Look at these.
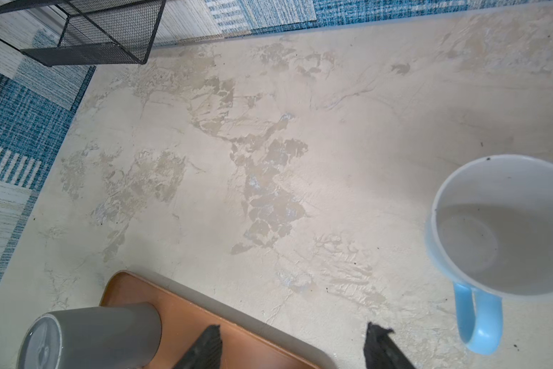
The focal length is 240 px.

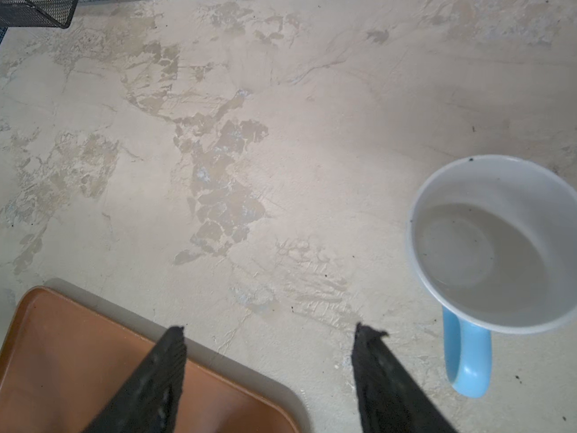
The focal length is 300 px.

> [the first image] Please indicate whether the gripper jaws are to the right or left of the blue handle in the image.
Left
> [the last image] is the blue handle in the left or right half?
Right
